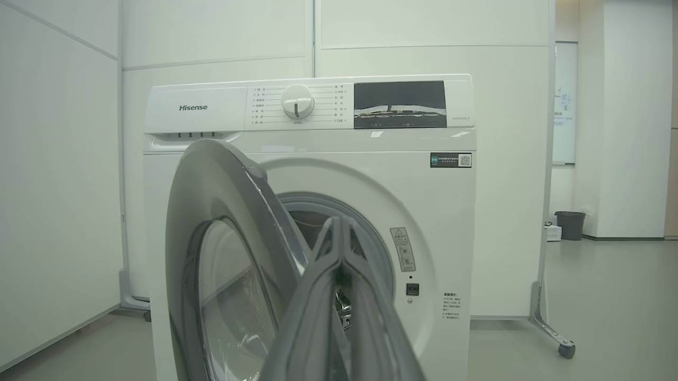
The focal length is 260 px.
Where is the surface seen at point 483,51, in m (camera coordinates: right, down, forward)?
(0.538, -0.491, 0.944)

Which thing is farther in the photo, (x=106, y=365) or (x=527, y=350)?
(x=527, y=350)

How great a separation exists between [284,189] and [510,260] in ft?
3.40

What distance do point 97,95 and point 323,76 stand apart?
2.963ft

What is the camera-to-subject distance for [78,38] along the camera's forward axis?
87.6 centimetres

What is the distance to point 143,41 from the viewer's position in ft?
3.39

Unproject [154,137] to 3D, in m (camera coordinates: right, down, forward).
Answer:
(-0.316, -0.080, 0.445)

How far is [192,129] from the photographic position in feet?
1.44

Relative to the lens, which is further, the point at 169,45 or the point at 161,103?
the point at 169,45

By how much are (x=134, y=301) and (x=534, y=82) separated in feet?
6.24

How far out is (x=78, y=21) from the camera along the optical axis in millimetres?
864

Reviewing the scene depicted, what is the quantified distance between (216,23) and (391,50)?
68.9 cm

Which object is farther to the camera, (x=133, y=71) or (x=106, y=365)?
(x=133, y=71)

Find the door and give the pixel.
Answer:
[222,185]

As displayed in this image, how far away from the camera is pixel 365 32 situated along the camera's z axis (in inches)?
37.99

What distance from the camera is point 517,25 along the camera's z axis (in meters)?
0.93

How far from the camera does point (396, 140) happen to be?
1.361ft

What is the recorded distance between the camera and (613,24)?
2.40 m
